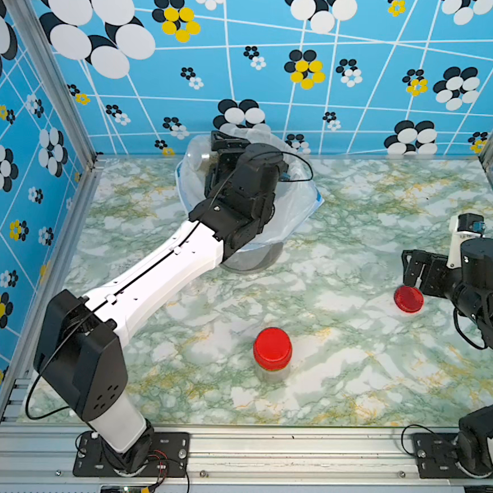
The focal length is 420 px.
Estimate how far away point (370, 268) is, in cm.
99.6
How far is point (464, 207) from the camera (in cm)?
111.4
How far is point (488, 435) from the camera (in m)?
0.633
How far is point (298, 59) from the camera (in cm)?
103.3
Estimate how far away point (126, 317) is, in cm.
45.6
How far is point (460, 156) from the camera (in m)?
1.246
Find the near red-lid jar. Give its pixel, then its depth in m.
(272, 348), 0.753 m
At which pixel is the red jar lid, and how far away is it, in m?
(410, 300), 0.929 m
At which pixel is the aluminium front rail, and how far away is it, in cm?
(228, 474), 74.1 cm
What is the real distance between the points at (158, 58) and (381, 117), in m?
0.616
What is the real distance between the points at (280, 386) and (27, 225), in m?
0.674
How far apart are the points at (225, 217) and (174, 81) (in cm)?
61.9
